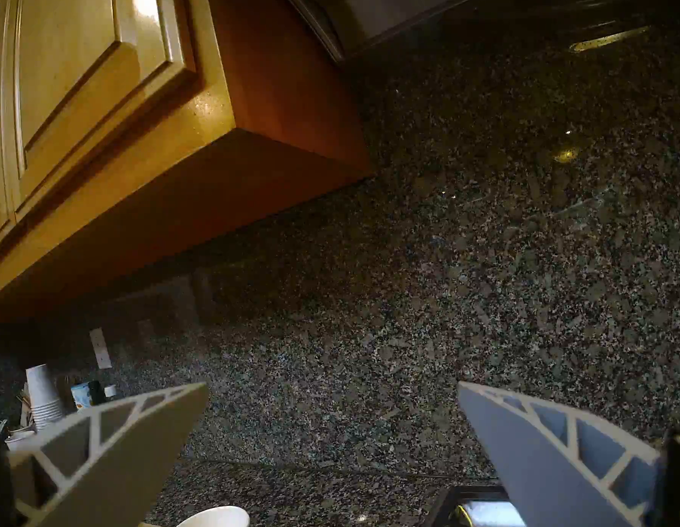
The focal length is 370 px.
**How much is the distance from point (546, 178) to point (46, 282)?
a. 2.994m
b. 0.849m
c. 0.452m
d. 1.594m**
b. 0.849m

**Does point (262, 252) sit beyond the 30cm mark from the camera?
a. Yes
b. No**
a. Yes

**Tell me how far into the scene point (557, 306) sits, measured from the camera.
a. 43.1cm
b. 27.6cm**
a. 43.1cm

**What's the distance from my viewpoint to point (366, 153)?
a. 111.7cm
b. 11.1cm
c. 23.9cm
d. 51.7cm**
d. 51.7cm

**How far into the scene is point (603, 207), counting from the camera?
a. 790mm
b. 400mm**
b. 400mm

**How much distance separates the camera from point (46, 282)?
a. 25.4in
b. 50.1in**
a. 25.4in

